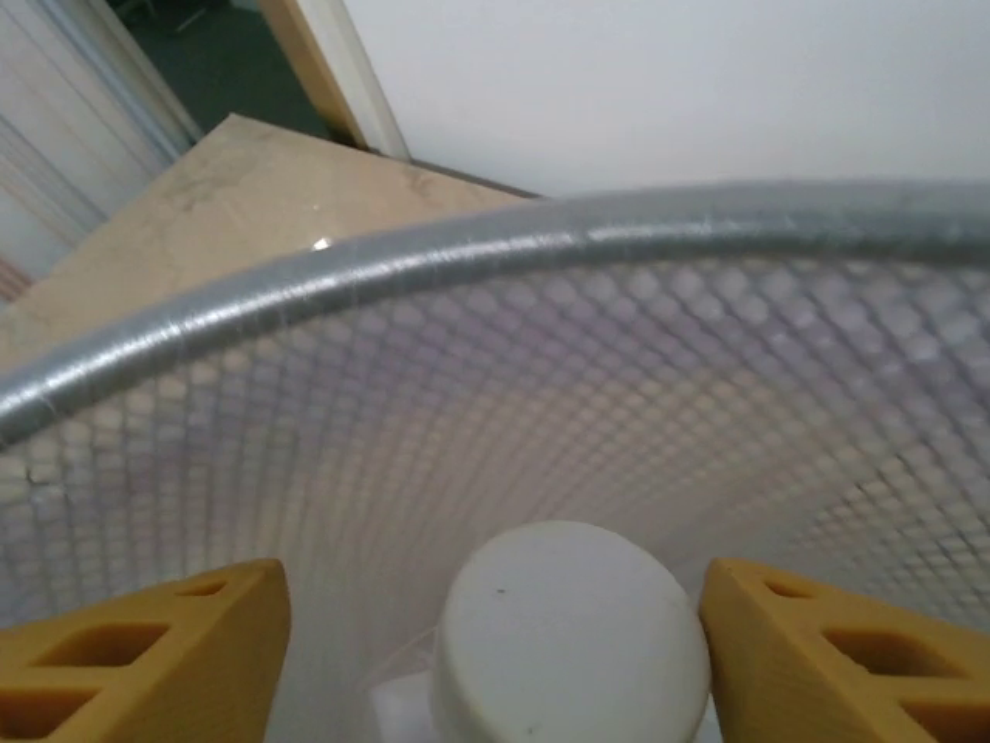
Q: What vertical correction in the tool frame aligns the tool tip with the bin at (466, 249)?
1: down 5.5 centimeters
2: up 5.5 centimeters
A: 2
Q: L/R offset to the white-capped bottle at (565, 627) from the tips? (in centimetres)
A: Right 1.0 centimeters
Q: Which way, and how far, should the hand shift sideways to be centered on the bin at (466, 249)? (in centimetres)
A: Left 0.3 centimeters
